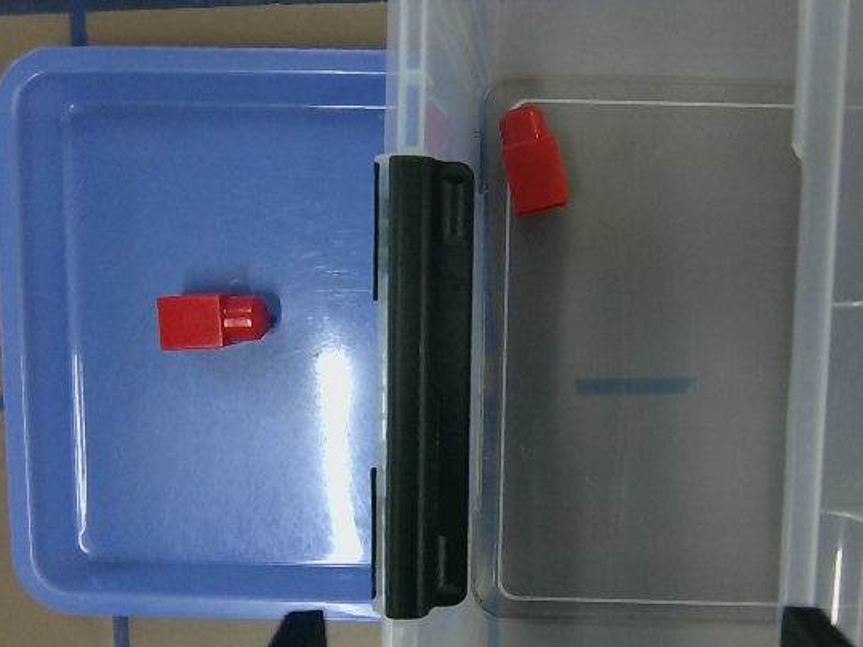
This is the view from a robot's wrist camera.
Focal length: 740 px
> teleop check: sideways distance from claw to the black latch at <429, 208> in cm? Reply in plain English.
The TCP must translate sideways to align with the black latch at <429, 208>, by 3.9 centimeters to the left.
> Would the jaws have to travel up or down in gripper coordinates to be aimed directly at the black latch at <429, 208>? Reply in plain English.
To aim directly at the black latch at <429, 208>, the end effector must shift, in its own frame, up.
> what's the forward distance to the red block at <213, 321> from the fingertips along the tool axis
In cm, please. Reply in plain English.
Along the tool axis, the red block at <213, 321> sits beyond the tool tip by 27.2 centimeters.
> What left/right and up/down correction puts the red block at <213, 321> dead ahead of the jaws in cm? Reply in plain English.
Depth aside, aligning with the red block at <213, 321> needs a move of 17.8 centimeters to the left and 4.5 centimeters up.
